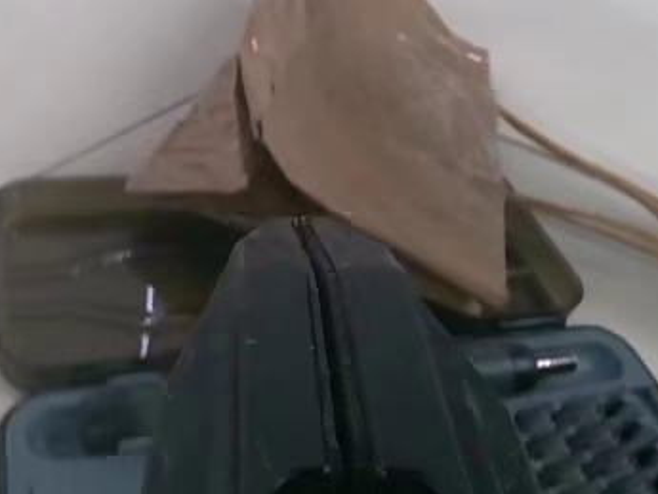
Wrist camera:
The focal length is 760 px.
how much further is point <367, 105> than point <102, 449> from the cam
3.8 inches
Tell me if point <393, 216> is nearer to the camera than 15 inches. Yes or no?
yes
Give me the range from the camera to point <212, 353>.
2.7 inches
